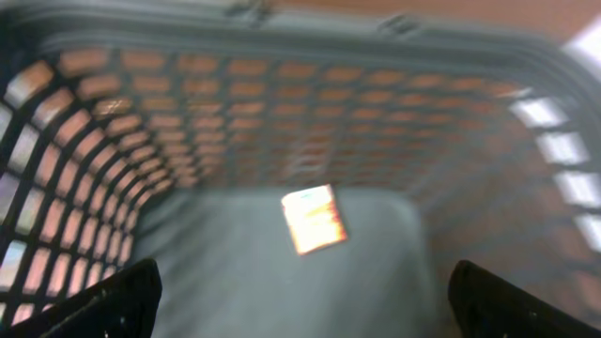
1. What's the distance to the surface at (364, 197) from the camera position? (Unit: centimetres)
41.7
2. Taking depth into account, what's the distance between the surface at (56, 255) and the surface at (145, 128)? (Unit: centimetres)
12.0
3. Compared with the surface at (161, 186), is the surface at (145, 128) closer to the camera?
Yep
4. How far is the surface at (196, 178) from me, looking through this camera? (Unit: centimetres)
36.5
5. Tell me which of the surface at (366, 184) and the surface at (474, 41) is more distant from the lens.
surface at (366, 184)
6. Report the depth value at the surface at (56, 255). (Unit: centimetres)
22.5
